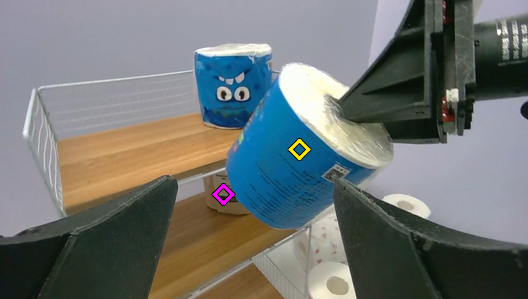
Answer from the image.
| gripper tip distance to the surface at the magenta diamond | 12.1 in. |
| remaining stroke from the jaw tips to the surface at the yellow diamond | 1.5 in. |
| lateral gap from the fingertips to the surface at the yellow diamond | Right by 1.2 in. |
